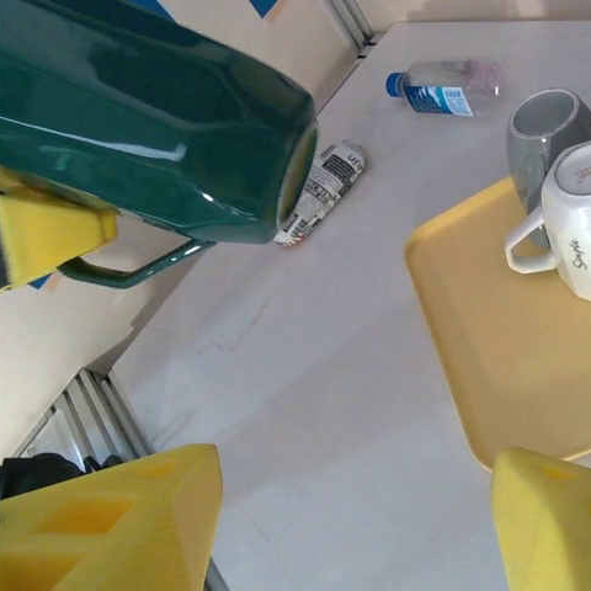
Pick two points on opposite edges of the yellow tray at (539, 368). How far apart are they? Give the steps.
True size ≈ 12.9 cm
Opposite edges: (438, 355), (586, 301)
Apparent size = √((586 - 438)² + (355 - 301)²) = 158 px
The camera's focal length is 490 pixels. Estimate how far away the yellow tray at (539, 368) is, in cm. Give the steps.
Distance = focal length · true size / apparent size = 490 · 12.9 / 158 = 40.0 cm
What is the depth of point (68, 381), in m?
0.76
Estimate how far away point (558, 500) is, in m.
0.07
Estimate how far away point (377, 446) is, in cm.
42.5
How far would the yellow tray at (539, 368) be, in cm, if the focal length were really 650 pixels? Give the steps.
Distance = focal length · true size / apparent size = 650 · 12.9 / 158 = 53.1 cm
